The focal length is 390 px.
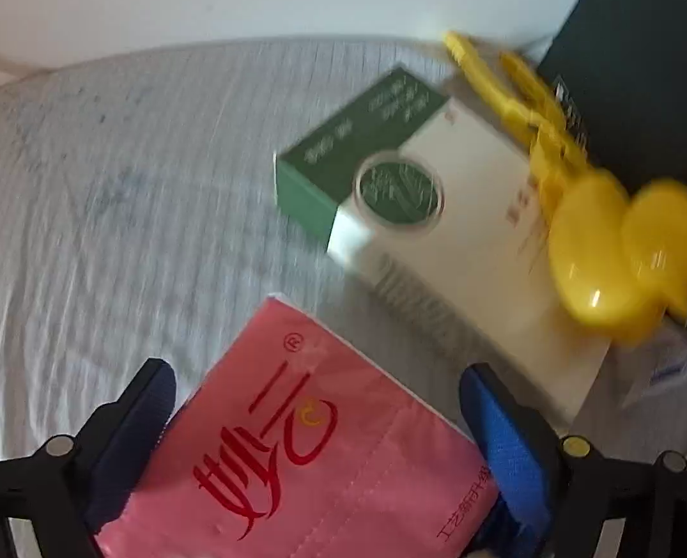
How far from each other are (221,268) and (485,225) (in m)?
0.10

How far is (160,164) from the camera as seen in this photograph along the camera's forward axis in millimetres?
160

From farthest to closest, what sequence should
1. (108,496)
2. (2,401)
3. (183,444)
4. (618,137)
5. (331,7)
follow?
(331,7) → (618,137) → (2,401) → (183,444) → (108,496)

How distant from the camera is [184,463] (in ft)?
0.27

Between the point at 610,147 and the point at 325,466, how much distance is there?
7.81 inches

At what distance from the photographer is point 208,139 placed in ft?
0.55

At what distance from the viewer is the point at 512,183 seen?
143 millimetres

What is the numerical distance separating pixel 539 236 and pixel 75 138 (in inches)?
8.71

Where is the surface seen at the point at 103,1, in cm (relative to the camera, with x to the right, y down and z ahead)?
(-13.0, -15.3, 14.6)

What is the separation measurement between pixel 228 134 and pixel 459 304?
126mm

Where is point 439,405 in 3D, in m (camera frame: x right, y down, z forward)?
(0.038, 0.049, 0.144)

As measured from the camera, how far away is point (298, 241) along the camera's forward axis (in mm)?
157

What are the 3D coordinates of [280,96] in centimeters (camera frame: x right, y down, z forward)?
(-3.0, -9.1, 18.0)

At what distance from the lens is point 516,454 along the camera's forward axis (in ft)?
0.26

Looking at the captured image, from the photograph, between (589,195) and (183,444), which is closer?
(183,444)

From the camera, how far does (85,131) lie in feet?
0.53

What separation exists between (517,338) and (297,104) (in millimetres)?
145

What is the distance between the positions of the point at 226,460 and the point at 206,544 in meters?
0.02

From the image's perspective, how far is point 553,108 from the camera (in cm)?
19.1

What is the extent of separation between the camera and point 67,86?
0.17 m

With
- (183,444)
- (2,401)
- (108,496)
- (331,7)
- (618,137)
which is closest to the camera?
(108,496)

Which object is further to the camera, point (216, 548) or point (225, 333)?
point (225, 333)
